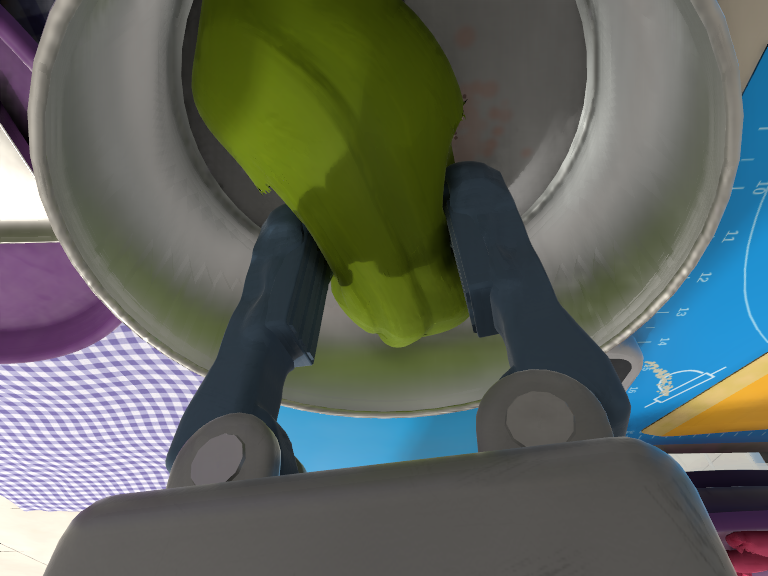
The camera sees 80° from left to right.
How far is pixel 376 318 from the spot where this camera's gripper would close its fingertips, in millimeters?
27

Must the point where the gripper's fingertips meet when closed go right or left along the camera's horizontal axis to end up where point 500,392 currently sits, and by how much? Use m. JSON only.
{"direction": "right", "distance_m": 0.017}

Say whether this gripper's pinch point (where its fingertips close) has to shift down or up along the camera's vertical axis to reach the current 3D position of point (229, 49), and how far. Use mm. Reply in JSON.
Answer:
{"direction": "up", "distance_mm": 29}

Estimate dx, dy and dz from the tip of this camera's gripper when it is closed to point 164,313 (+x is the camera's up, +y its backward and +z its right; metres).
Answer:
(-0.026, -0.019, -0.068)

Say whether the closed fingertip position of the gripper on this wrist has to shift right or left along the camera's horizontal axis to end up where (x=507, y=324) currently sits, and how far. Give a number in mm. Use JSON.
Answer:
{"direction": "right", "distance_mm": 22}

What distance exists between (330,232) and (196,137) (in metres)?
0.10

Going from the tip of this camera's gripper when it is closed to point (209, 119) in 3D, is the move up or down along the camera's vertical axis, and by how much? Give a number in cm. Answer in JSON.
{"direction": "up", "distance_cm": 1.9}

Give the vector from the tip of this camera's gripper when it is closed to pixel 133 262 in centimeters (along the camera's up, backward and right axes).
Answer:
(-1.1, -1.0, -7.3)

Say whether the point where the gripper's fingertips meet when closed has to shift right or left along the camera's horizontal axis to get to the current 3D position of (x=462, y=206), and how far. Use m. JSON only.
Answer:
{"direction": "right", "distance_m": 0.017}

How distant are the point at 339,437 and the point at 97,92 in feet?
0.63

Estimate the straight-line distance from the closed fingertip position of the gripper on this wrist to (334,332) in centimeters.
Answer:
7.9

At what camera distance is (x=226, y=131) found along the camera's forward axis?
0.322ft

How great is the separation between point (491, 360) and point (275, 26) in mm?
128

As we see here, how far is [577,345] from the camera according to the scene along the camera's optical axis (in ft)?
0.24

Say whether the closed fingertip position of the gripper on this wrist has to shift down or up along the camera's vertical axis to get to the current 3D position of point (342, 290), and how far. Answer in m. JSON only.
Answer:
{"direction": "down", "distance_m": 0.019}

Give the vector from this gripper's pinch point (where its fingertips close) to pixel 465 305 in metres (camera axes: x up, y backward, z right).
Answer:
(-0.023, -0.005, 0.023)

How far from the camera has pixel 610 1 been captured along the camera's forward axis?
4.64 inches

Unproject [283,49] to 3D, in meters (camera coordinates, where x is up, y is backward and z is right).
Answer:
(0.045, -0.086, -0.019)

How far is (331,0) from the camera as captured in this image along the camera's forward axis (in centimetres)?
8.6

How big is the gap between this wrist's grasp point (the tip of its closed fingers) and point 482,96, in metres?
0.07
